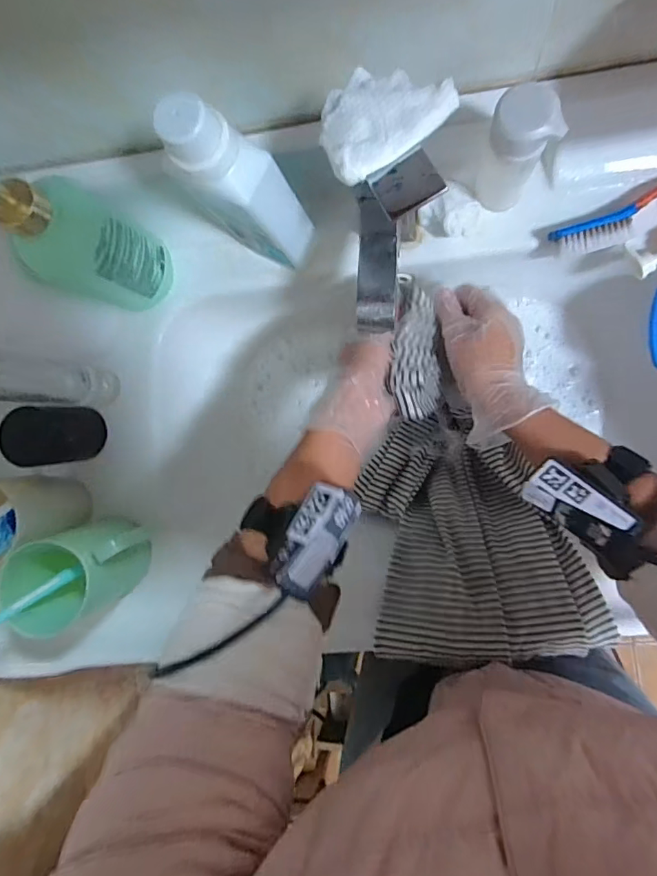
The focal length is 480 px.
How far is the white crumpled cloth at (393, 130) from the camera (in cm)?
30.3
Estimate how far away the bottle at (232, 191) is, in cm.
37.4
